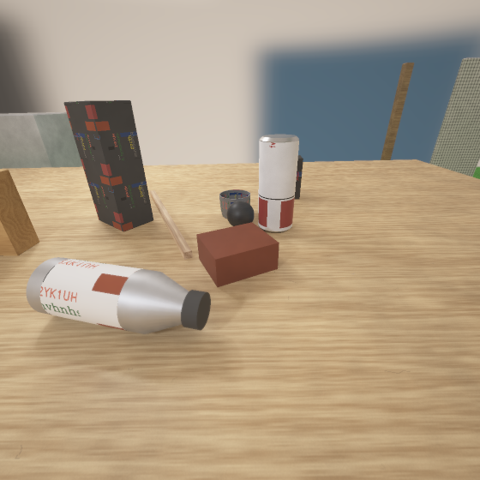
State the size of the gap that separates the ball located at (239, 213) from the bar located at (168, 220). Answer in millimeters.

73

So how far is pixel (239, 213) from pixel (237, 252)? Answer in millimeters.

119

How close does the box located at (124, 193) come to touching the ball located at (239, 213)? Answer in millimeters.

130

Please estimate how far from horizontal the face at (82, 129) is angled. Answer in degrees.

90

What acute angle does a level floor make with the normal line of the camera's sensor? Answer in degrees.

28

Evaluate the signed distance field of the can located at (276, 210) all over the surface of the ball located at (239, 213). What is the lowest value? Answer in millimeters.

6

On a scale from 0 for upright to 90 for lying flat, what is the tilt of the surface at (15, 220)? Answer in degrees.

0

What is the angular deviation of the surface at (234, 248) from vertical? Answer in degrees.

90

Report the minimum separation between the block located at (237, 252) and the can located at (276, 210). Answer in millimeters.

44

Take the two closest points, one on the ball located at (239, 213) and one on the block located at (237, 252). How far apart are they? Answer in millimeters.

41

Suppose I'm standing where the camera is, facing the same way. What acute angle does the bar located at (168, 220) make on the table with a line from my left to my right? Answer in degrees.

65

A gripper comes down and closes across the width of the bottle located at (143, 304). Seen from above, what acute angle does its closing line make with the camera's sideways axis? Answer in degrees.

75

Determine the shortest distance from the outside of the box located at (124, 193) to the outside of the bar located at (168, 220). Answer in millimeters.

15

